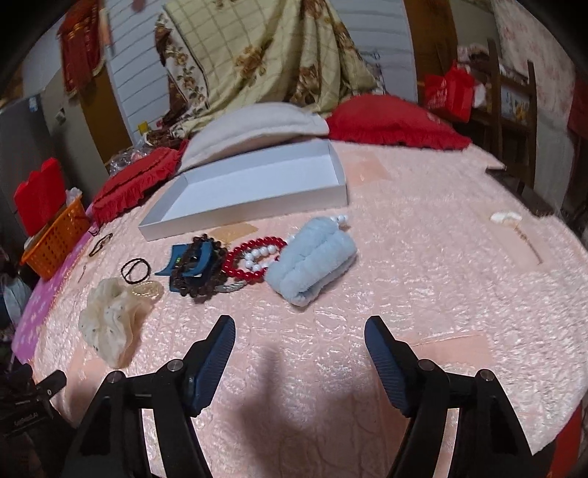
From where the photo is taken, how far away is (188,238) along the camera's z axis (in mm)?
308

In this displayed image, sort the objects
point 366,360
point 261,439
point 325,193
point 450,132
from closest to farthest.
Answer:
point 261,439, point 366,360, point 325,193, point 450,132

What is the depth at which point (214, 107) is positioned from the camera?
2.781 ft

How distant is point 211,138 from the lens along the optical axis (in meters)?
0.491

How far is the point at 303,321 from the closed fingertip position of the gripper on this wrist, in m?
0.054

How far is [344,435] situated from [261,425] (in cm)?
5.6

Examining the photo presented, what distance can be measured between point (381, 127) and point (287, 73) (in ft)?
2.068

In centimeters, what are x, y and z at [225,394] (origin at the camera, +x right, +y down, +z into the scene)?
(-5.3, 10.1, 14.5)

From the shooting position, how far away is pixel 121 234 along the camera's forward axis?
387 millimetres

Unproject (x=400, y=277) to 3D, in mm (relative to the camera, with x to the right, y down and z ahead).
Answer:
(95, 15, 191)

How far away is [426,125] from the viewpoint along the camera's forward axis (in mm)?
386

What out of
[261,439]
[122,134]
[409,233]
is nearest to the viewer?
[261,439]

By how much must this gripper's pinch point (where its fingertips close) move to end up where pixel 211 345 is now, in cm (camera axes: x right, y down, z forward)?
(-3.6, -0.2, -4.5)

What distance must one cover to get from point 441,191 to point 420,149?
0.193m

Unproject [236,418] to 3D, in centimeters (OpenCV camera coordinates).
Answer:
(-4.3, 11.3, 13.0)

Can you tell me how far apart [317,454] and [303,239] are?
0.167 metres

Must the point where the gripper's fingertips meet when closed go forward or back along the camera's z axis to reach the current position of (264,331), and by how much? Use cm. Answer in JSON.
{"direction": "forward", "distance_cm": 5.1}

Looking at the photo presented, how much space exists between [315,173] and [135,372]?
0.382 metres

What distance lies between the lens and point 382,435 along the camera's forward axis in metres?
0.106

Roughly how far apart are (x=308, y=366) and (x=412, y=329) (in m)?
0.085

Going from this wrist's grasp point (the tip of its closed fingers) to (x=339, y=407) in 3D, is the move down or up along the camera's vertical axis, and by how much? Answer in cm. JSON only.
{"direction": "down", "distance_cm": 6.1}

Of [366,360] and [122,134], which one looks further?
[122,134]

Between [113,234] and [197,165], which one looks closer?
[113,234]

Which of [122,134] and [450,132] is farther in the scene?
[122,134]

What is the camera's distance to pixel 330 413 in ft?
0.409

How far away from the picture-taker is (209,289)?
212mm

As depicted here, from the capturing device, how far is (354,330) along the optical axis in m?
0.167
